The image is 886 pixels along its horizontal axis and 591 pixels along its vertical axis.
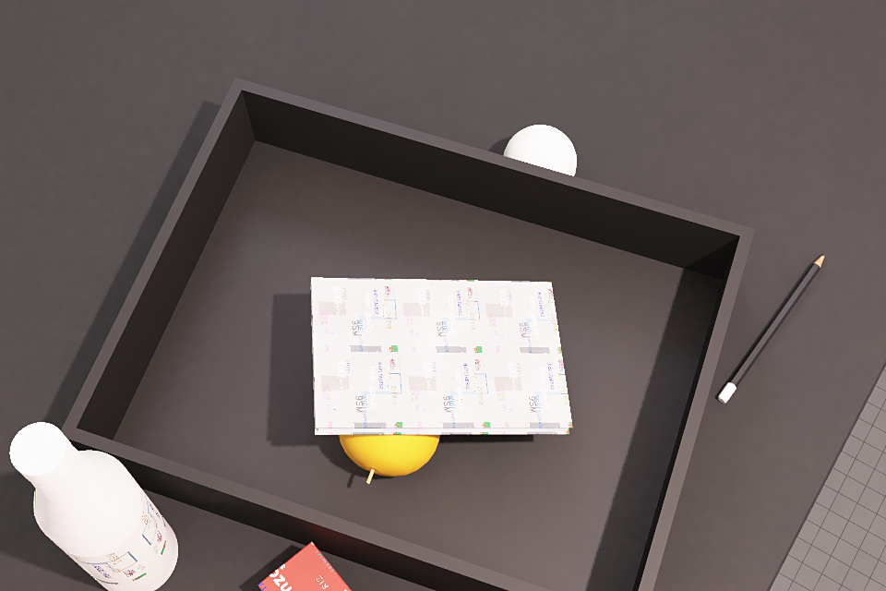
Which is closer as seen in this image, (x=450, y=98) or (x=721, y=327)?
(x=721, y=327)

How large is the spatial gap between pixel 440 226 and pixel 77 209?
0.285 m

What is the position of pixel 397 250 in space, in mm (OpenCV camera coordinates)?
(-35, -34, 1013)

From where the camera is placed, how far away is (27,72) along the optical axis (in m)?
1.092

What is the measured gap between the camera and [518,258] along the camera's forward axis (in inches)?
39.73

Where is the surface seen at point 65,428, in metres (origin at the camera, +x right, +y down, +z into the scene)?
(-0.252, 0.089, 0.880)

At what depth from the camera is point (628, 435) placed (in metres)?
0.948

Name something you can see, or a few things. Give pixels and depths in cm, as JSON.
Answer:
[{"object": "book", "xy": [437, 357], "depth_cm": 89.8}]

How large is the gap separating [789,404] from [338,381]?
1.090ft

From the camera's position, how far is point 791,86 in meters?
1.074

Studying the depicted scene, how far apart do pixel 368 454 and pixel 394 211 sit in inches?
8.76

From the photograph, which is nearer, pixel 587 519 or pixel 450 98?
pixel 587 519

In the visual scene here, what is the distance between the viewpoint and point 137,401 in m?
0.965

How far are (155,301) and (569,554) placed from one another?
0.345 metres

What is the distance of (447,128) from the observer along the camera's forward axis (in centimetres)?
106.2

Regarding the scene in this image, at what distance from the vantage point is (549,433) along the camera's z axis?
0.890m

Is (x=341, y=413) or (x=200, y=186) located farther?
(x=200, y=186)

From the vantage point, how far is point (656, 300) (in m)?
0.992
